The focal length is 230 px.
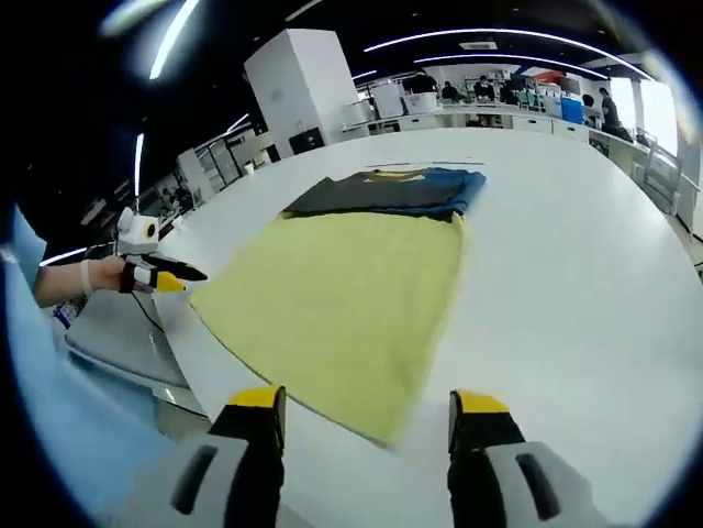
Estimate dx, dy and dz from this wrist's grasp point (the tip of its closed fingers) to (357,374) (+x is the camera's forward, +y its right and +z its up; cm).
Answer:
(2.1, -1.6, -0.8)

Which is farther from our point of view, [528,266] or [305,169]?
[305,169]

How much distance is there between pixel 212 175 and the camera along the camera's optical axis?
473.7cm

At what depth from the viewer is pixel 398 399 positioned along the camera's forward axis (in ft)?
0.419

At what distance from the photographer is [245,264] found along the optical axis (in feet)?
1.044

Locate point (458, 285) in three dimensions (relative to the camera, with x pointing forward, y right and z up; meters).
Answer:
(0.181, 0.079, -0.004)

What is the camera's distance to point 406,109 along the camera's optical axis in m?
1.868

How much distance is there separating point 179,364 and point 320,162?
817 mm

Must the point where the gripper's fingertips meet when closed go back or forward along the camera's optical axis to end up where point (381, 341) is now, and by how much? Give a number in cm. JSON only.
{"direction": "forward", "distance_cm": 3.6}

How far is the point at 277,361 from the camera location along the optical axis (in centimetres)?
17.3

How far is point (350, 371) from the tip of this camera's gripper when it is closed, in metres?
0.032

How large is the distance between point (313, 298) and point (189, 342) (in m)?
0.181

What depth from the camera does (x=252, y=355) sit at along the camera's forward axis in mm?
184

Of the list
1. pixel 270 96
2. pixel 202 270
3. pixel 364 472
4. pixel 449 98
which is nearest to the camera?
pixel 364 472

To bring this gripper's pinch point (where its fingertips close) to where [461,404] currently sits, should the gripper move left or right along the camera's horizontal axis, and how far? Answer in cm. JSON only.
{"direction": "right", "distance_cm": 3.2}

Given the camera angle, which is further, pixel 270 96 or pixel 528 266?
pixel 270 96

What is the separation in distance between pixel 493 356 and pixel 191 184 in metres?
6.738

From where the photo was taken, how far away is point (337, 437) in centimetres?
11.8

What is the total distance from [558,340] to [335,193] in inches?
16.05

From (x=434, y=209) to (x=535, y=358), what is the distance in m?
0.207

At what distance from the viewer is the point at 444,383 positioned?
127 millimetres

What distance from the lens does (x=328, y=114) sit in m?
2.277

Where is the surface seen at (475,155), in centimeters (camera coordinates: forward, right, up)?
(43.8, 25.9, 29.1)

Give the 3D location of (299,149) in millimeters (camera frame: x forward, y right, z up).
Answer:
(2470, -805, 1637)

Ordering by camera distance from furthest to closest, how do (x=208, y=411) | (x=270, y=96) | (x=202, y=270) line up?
(x=270, y=96), (x=202, y=270), (x=208, y=411)

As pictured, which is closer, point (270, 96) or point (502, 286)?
point (502, 286)

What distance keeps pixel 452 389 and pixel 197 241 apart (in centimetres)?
72.6
